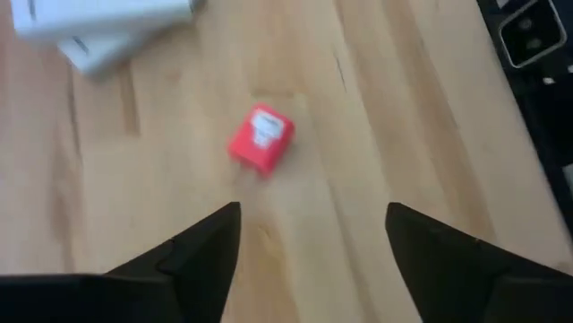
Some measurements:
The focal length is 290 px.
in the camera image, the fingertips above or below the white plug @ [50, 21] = below
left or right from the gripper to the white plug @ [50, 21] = left
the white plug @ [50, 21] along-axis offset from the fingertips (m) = 0.12
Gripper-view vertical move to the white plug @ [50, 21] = up
